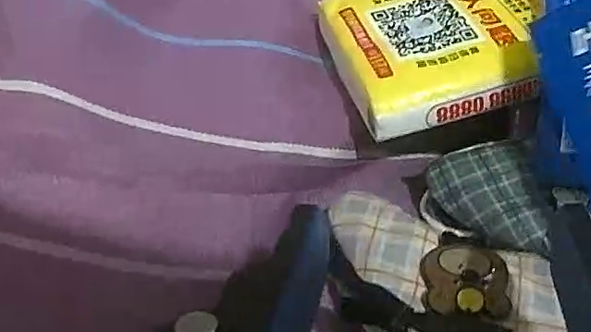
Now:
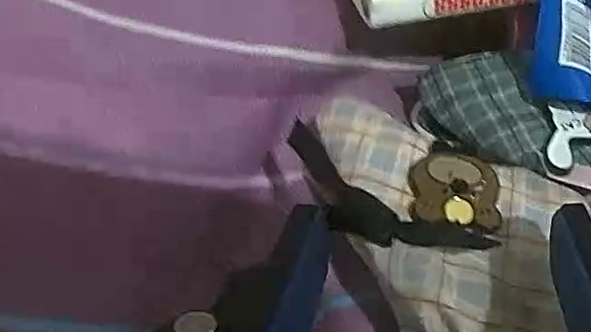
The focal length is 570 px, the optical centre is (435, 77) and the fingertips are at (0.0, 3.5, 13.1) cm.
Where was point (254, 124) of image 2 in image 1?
[268, 219]
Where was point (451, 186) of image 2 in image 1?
[462, 276]
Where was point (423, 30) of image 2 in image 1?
[428, 137]
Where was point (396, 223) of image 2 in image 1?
[410, 314]
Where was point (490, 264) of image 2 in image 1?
out of view
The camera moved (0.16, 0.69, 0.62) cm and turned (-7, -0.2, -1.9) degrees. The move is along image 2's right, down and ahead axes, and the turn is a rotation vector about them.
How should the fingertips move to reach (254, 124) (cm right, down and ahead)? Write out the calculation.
In image 1: (268, 219)
Lens distortion: too large to triangulate
Estimated depth: about 15.6 cm
Right of the camera = (x - centre x) * depth / focal length = (254 - 435) * 15.6 / 570 = -5.0 cm
Down from the camera = (y - centre y) * depth / focal length = (124 - 77) * 15.6 / 570 = 1.3 cm
From the fingertips = (right, down, depth) - fingertips = (-5.0, 1.3, 15.6) - (0.0, 3.5, 13.1) = (-5.0, -2.2, 2.5) cm
Is that point where the fingertips would close? no
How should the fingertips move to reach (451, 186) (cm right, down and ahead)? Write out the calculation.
In image 1: (462, 276)
Lens distortion: too large to triangulate
Estimated depth: about 13.7 cm
Right of the camera = (x - centre x) * depth / focal length = (451 - 435) * 13.7 / 570 = 0.4 cm
Down from the camera = (y - centre y) * depth / focal length = (186 - 77) * 13.7 / 570 = 2.6 cm
From the fingertips = (right, down, depth) - fingertips = (0.4, 2.6, 13.7) - (0.0, 3.5, 13.1) = (0.4, -0.9, 0.6) cm
Is that point where the fingertips would close? maybe
